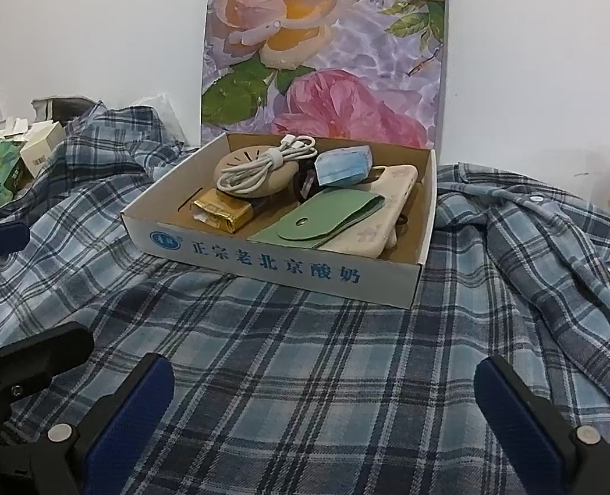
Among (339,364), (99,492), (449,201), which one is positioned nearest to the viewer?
(99,492)

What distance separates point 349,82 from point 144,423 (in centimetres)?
36.2

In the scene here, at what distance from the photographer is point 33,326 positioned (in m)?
0.22

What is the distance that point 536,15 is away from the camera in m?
0.28

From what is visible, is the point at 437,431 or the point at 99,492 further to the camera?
the point at 437,431

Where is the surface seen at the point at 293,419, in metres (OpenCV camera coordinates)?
(-0.007, 0.089, 0.172)

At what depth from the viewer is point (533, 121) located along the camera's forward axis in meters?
0.35

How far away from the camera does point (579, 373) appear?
0.542ft

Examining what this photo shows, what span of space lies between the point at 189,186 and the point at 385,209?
0.664 ft

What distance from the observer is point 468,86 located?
1.196 ft

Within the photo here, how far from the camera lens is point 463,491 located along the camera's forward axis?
12.6 cm

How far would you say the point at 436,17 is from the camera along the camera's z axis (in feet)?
0.96

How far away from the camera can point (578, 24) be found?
264mm

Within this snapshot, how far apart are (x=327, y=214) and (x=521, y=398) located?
212mm

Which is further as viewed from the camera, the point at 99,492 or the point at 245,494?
the point at 245,494

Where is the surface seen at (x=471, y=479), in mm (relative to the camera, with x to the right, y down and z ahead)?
(77, 109, 131)

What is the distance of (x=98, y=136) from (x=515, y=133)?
0.54 m

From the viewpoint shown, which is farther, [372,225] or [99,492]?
[372,225]

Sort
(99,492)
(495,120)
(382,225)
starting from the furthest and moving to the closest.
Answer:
1. (495,120)
2. (382,225)
3. (99,492)

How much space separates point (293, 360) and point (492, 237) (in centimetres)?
18.0

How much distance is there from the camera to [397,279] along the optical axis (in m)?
0.22

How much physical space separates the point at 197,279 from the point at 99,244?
133 millimetres

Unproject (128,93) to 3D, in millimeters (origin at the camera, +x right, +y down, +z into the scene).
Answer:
(-302, -261, 523)
